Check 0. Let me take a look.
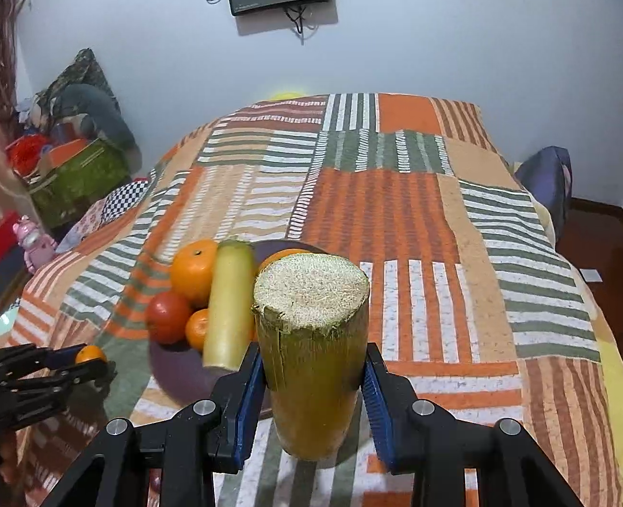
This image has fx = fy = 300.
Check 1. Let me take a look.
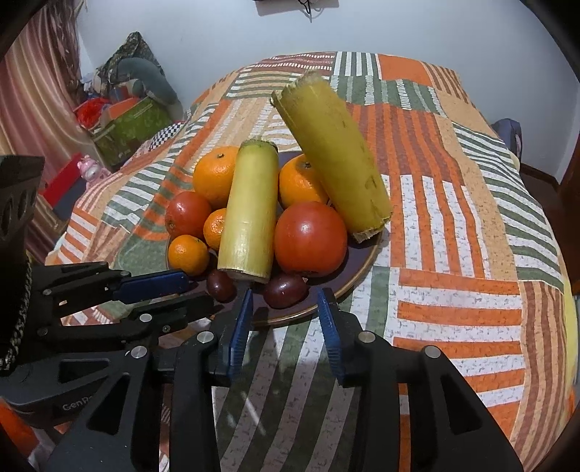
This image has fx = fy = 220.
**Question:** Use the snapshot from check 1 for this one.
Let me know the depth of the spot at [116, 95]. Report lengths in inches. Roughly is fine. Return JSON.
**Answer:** {"result_in": 35}

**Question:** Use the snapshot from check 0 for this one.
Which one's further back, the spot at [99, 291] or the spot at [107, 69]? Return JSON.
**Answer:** {"result": "spot at [107, 69]"}

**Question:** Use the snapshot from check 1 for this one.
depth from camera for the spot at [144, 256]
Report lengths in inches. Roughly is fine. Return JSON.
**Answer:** {"result_in": 8}

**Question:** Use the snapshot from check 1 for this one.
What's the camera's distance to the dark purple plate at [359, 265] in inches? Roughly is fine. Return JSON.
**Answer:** {"result_in": 5}

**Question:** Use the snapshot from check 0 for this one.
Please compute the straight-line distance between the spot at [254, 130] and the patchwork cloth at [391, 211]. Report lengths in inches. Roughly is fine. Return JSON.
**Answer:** {"result_in": 12}

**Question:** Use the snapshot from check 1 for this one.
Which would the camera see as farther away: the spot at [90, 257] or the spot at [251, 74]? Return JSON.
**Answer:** {"result": "spot at [251, 74]"}

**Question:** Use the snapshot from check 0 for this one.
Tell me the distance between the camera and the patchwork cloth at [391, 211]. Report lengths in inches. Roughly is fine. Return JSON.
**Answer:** {"result_in": 14}

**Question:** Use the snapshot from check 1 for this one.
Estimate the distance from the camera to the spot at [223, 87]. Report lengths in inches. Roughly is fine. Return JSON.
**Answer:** {"result_in": 15}

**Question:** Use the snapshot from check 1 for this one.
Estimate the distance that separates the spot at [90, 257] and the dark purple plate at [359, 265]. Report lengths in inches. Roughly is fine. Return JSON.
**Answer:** {"result_in": 14}

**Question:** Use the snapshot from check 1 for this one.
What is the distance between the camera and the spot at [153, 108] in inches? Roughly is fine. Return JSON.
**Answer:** {"result_in": 45}

